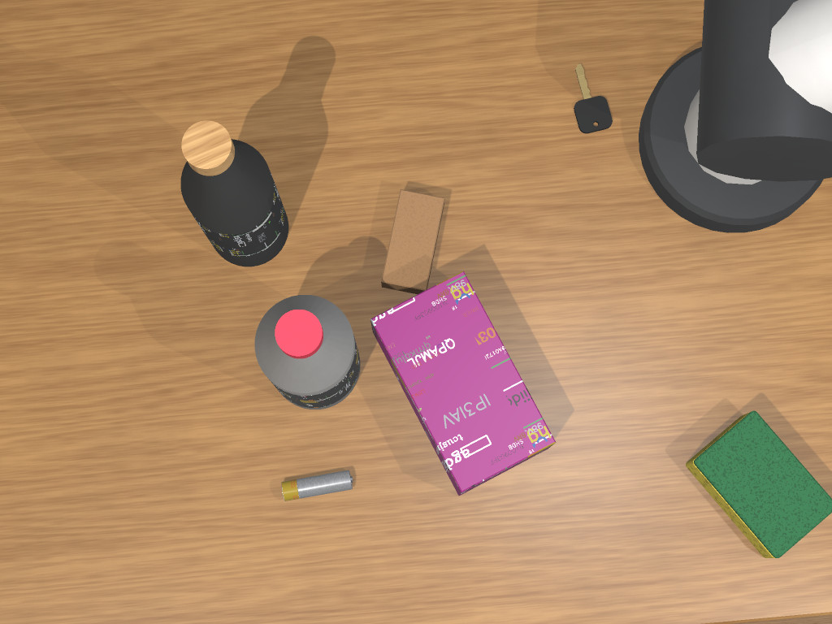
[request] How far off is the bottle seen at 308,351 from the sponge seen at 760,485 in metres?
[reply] 0.344m
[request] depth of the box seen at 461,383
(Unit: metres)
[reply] 1.042m
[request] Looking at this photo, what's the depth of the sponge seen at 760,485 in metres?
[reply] 1.058m
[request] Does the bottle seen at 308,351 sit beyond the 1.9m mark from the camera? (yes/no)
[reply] no
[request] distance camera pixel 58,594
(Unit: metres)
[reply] 1.085m
